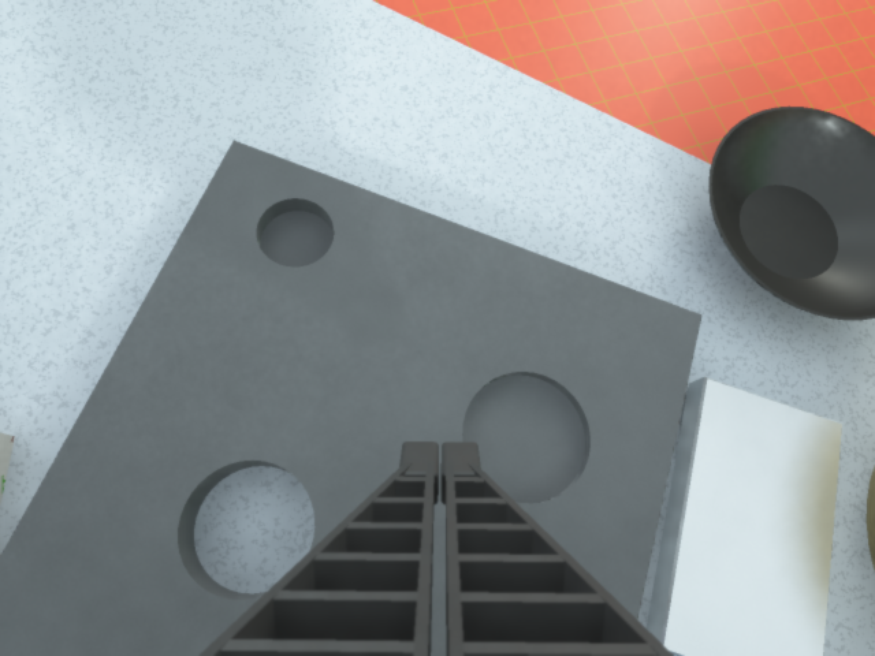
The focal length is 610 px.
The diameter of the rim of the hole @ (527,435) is 4.2 cm.
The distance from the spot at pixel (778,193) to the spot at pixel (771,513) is 13.3 cm.
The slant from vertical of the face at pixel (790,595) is 90°.
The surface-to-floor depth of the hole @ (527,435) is 0.5 cm.
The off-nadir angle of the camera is 19°.
